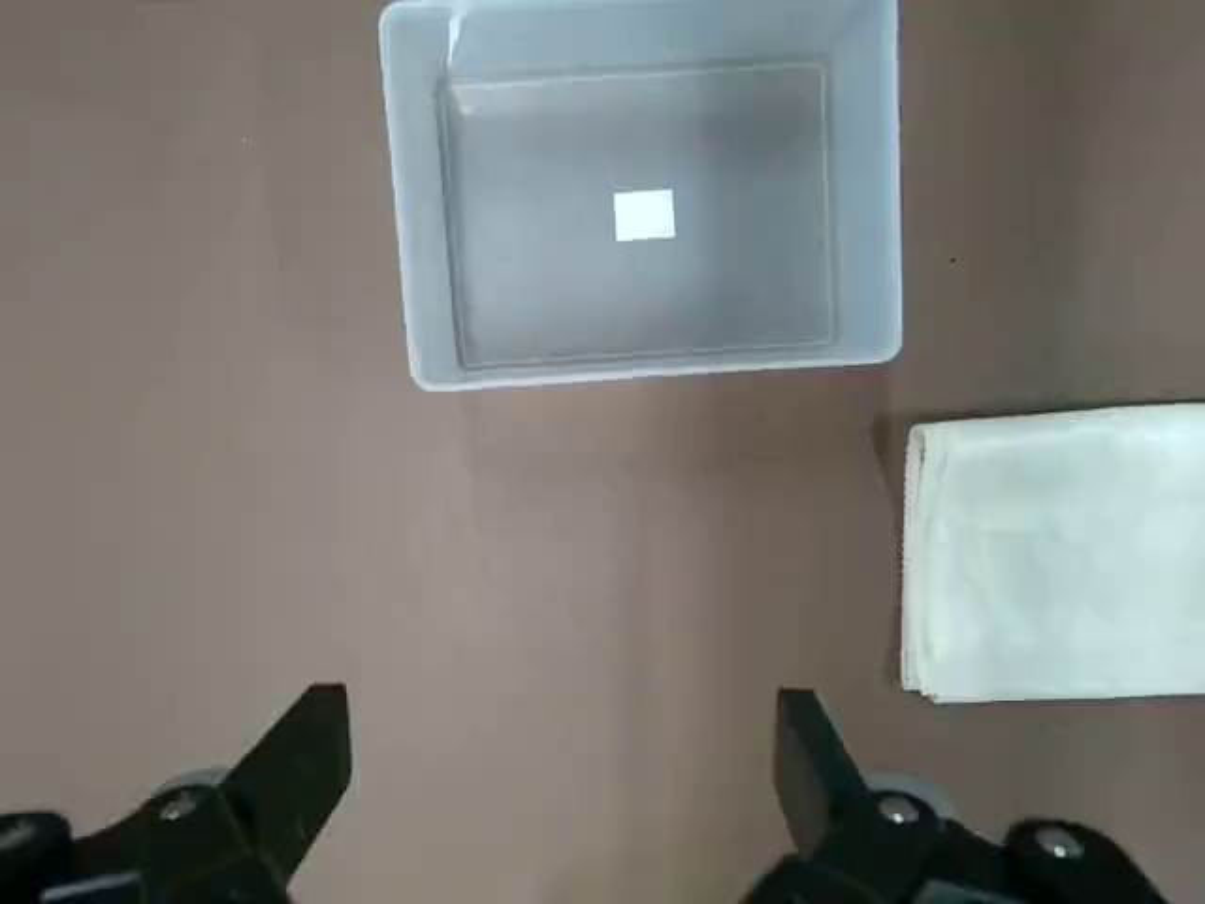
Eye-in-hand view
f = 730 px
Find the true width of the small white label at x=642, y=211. 4.3cm
